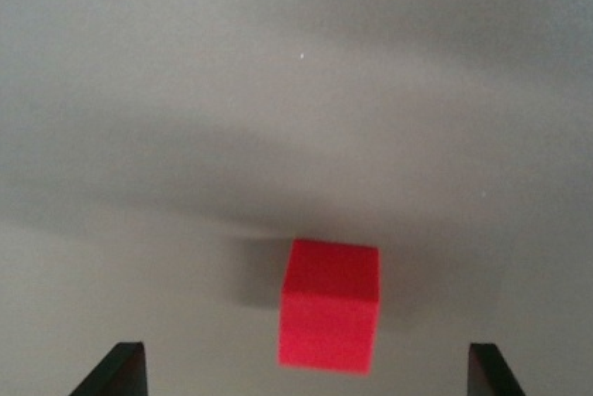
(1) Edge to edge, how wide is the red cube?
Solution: 33 mm
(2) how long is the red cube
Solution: 46 mm
